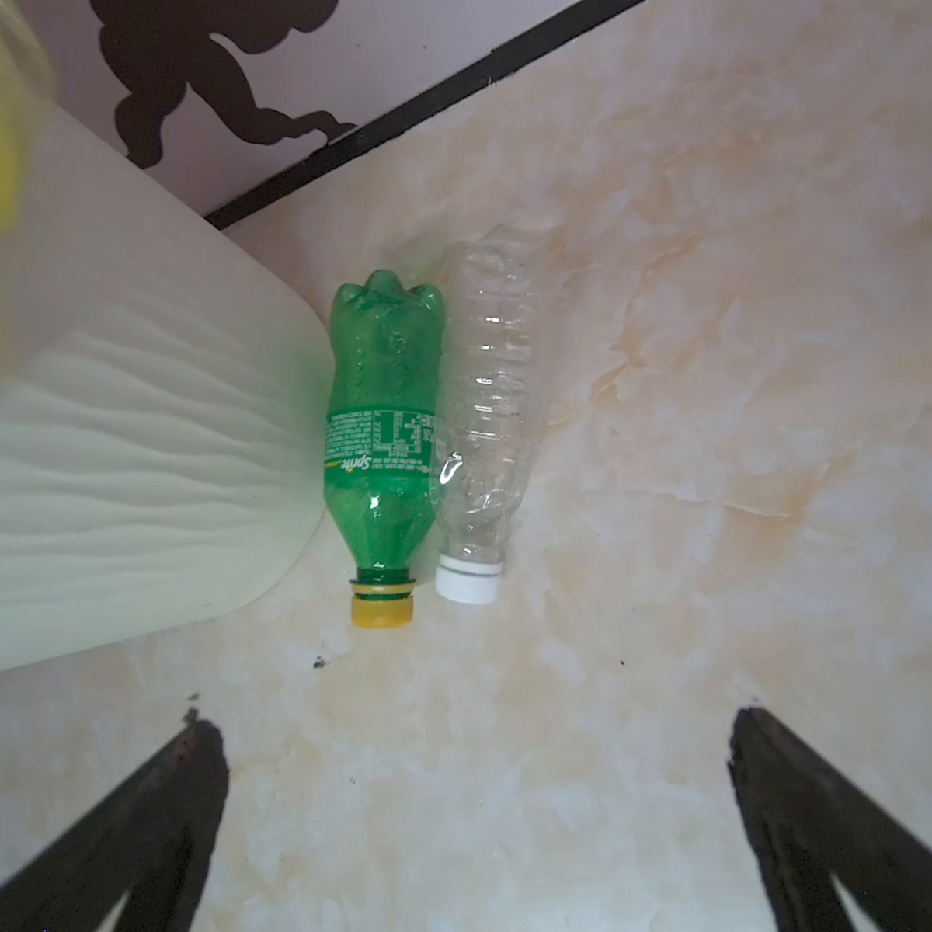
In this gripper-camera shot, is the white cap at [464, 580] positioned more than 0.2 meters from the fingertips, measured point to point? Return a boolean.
false
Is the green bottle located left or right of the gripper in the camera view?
left
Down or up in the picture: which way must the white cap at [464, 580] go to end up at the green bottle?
up
